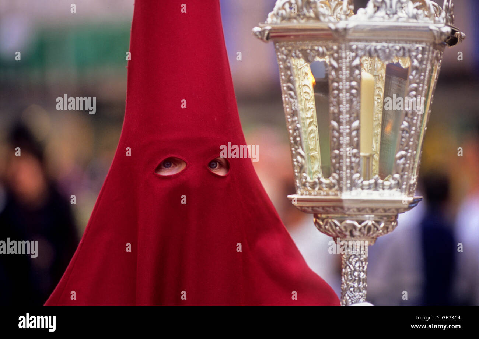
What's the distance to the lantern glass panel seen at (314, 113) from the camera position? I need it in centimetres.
124.9 centimetres
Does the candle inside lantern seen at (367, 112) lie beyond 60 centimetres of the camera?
yes
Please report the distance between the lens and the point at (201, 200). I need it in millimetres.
1337 millimetres
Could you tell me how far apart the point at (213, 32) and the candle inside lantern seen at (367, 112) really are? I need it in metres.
0.272 metres
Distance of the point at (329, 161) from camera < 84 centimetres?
no
